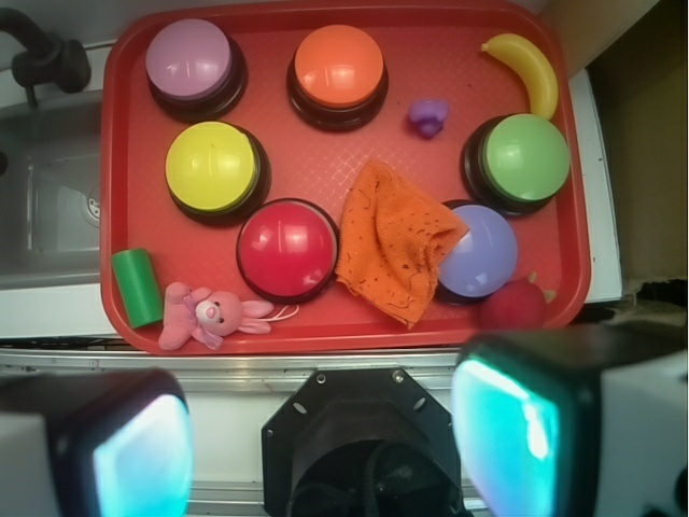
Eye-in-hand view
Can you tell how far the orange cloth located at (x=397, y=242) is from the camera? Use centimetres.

27.0 cm.

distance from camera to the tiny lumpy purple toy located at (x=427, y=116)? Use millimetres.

286 mm.

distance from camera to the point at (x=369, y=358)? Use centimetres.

29.6 cm.

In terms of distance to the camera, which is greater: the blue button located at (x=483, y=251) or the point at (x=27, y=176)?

The point at (x=27, y=176).

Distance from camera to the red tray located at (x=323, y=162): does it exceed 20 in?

No.

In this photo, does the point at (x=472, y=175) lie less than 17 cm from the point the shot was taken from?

No.

